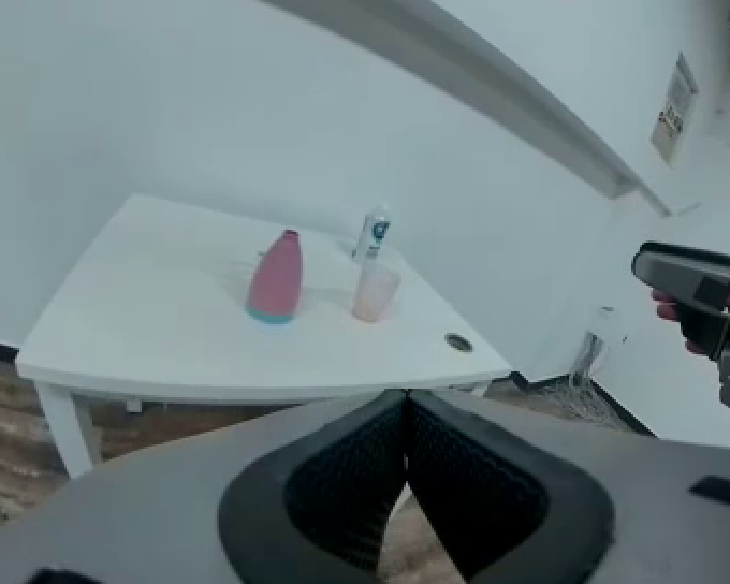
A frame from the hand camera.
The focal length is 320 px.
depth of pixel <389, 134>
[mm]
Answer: ~924mm
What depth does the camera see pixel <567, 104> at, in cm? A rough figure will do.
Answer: ~90cm
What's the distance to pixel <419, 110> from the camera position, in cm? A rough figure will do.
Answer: ~91cm
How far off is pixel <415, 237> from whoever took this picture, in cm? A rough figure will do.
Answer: ~116cm
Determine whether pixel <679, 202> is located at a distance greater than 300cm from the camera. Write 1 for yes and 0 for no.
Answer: 0
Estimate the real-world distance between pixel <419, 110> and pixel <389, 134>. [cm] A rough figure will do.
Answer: ~13cm
